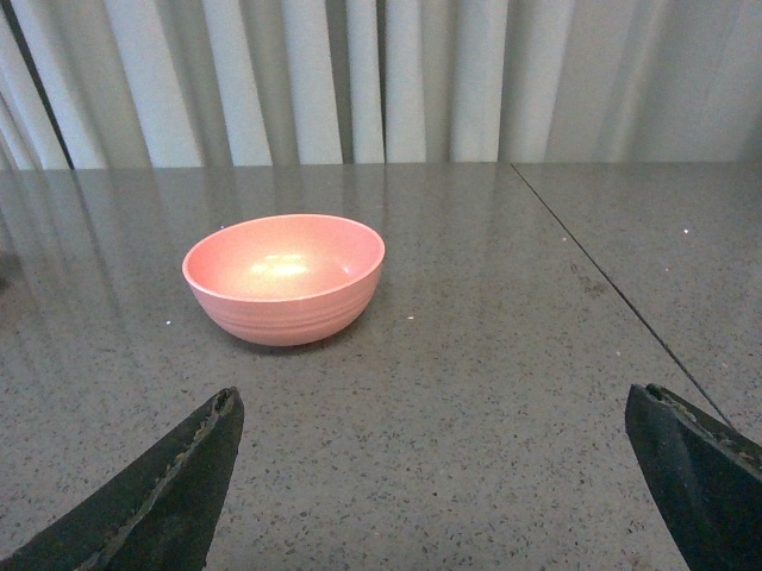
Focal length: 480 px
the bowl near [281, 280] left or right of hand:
Left.
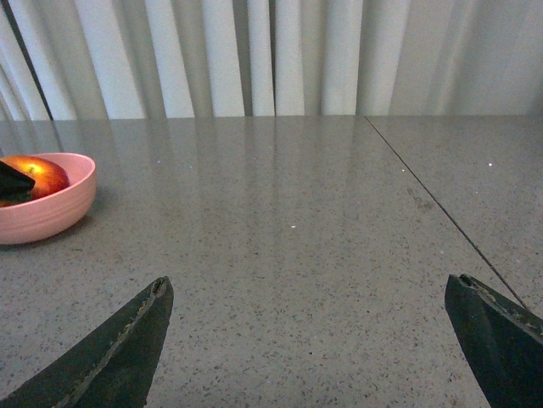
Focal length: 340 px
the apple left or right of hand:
Left.
